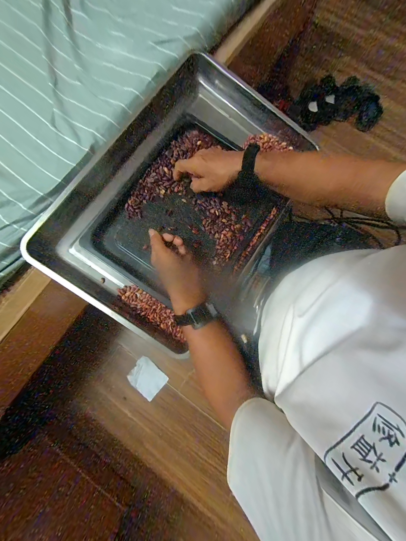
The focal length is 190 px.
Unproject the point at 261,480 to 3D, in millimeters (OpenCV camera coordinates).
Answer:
(65, 235, 209)

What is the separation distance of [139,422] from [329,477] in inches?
32.98

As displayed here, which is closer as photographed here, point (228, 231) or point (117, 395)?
point (228, 231)

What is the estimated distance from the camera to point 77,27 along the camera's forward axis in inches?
17.54

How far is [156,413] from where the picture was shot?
800 millimetres

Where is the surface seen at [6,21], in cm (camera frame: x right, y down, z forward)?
(-47.3, -59.9, 45.1)

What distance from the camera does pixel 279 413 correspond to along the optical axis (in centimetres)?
24.9

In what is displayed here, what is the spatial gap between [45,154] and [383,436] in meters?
0.645

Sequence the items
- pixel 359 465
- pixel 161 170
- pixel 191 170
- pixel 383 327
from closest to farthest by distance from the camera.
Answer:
pixel 359 465 → pixel 383 327 → pixel 191 170 → pixel 161 170

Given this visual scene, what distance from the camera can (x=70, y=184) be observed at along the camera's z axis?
0.387 metres

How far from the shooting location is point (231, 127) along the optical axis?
0.478 meters

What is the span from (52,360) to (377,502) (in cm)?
97.7

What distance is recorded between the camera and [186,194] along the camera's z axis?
43.2cm

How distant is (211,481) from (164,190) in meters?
1.078

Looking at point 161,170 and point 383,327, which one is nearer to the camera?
point 383,327

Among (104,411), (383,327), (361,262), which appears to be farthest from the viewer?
(104,411)

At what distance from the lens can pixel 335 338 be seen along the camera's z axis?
0.786 feet

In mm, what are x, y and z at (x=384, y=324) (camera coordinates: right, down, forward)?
(196, 58, 202)

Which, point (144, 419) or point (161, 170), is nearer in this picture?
point (161, 170)

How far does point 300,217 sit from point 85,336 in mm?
978

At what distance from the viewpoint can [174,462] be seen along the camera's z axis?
2.446 ft

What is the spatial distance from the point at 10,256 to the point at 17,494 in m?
0.663

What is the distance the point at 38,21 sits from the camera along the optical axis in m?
0.445
